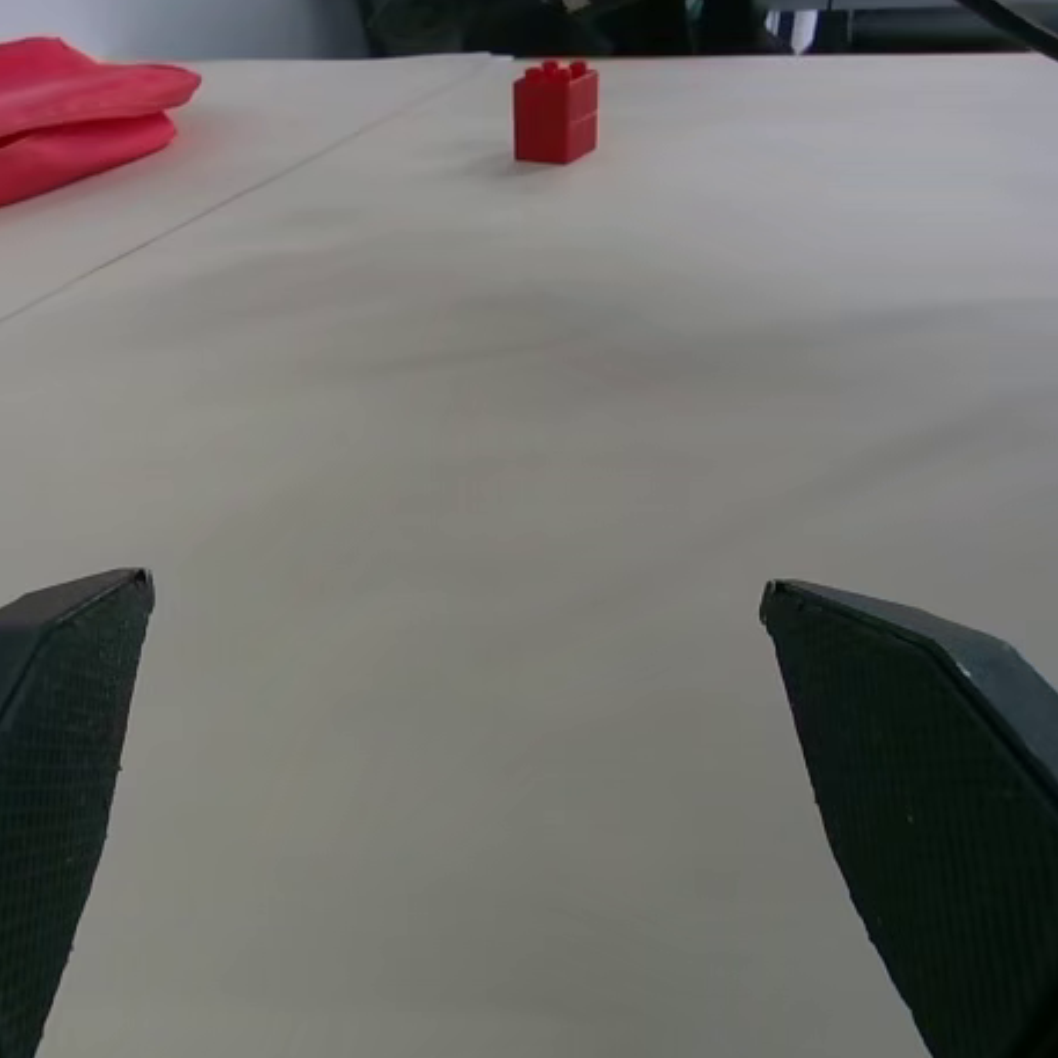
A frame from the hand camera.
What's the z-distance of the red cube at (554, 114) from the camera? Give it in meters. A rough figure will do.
0.49 meters from the camera.
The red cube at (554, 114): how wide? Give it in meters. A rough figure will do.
Around 0.05 meters, I'd say.
